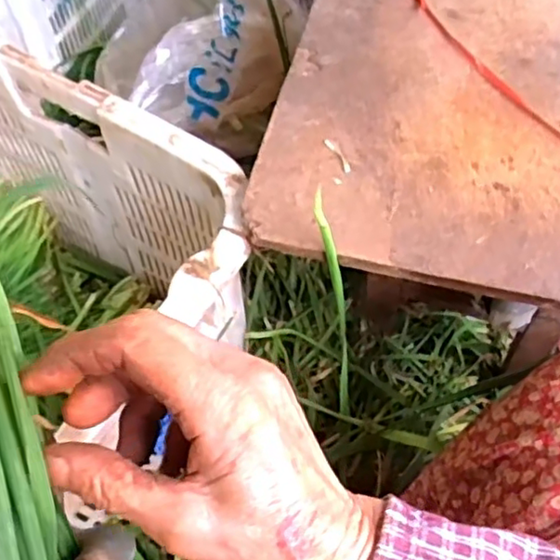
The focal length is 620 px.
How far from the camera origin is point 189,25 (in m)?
0.81

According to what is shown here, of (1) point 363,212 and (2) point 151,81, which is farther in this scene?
(2) point 151,81

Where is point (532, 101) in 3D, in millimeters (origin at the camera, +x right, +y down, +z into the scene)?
(208, -145, 509)

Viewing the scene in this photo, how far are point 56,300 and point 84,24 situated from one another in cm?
46.6

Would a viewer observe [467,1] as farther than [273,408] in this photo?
Yes

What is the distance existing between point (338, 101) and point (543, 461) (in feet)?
1.06

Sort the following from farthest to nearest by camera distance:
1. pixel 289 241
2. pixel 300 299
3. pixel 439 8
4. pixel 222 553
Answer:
1. pixel 300 299
2. pixel 439 8
3. pixel 289 241
4. pixel 222 553

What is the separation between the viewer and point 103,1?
41.17 inches

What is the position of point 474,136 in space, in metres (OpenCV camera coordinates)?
(0.155, -0.113, 0.496)

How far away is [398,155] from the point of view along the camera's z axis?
0.49 m

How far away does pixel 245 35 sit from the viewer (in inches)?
31.71

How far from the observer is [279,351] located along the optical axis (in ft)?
2.23

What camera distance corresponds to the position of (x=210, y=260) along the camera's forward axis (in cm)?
47.4

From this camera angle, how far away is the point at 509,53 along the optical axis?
54.0 centimetres

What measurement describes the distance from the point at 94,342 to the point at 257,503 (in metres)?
0.08

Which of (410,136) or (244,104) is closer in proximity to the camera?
(410,136)

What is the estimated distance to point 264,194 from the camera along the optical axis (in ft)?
1.59

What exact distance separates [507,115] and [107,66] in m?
0.51

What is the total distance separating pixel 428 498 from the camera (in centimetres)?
45.3

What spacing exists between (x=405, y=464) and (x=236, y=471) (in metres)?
0.46

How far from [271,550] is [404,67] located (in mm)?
435

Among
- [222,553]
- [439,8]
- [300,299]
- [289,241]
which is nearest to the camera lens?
[222,553]

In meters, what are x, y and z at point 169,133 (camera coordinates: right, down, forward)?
(-0.087, -0.117, 0.542)
